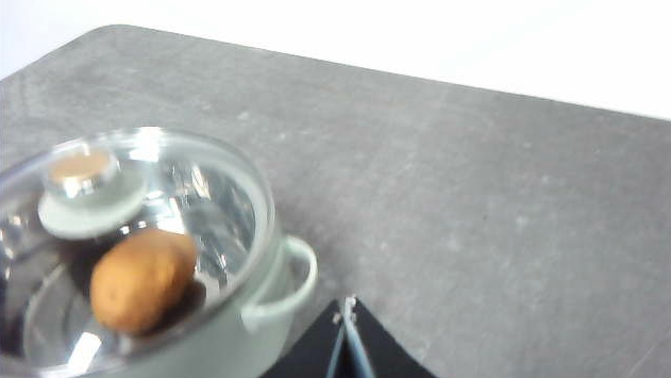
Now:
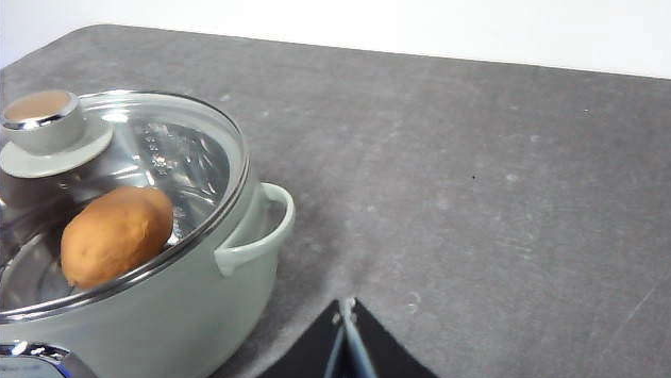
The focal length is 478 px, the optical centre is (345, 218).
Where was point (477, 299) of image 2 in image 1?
[485, 349]
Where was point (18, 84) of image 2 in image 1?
[38, 87]
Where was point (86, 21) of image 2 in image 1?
[104, 22]
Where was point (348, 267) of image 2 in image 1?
hidden
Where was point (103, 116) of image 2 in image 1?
[132, 156]
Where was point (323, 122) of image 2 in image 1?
[339, 149]
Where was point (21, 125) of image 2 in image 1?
[63, 183]
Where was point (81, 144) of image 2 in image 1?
[117, 197]
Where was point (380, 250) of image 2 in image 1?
[392, 291]
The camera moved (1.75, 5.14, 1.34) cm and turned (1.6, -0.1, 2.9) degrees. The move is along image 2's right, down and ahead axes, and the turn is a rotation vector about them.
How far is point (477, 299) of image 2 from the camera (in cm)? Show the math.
Match in image 1: (485, 349)
Lens distortion: small
With the camera's turn undone = (485, 349) rotated by (-1.6, 0.1, -2.9) degrees = (494, 356)
Shift in y = 356 - 299 = 57 px
Pixels from centre = 356 - 218 = 138 px
Depth = (focal length * move down - pixels from centre * move ahead) / shift = (478 * 5.14 - 138 * 1.34) / 57 = (2456.92 - 184.92) / 57 = 2272 / 57 = 39.9 cm
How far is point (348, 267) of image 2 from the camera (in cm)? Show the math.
Match in image 1: hidden, so can't triangulate
Depth: about 44.1 cm
